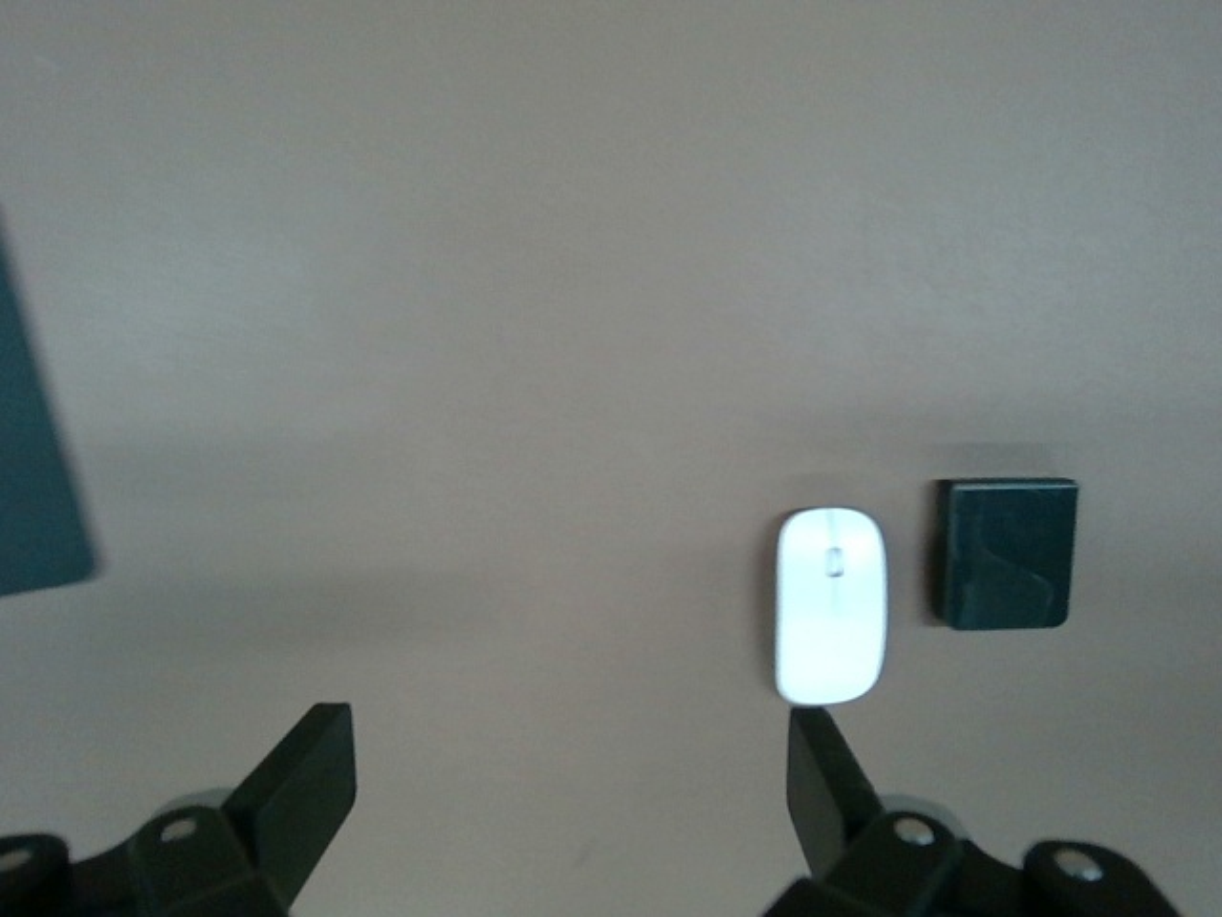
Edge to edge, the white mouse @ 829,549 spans 6 cm.
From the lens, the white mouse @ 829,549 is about 38 cm away.
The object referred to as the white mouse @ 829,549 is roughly 11 cm long.
